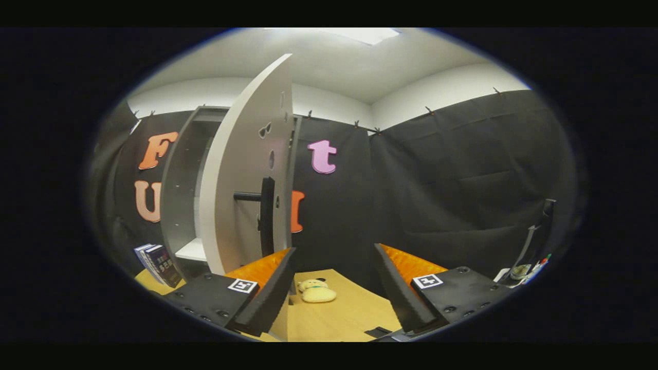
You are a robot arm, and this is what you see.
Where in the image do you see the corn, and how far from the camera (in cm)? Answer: I can't see the corn here.
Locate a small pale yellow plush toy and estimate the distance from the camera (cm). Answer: (315, 291), 64 cm
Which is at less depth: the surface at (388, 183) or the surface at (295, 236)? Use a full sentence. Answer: When the surface at (388, 183) and the surface at (295, 236) are compared by distance to the camera, the closer is the surface at (295, 236).
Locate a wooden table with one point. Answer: (349, 313)
